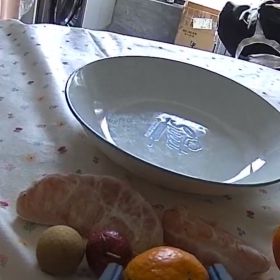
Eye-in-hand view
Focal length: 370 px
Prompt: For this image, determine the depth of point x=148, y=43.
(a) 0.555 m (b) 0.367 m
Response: (a) 0.555 m

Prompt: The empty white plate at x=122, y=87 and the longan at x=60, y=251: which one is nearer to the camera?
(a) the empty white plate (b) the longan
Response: (b) the longan

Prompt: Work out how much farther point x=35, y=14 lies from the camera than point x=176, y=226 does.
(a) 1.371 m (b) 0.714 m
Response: (a) 1.371 m

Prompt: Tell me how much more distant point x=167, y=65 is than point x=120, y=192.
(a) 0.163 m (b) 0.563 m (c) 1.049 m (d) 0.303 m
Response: (a) 0.163 m

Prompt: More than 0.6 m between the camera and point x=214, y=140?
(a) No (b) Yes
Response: (a) No

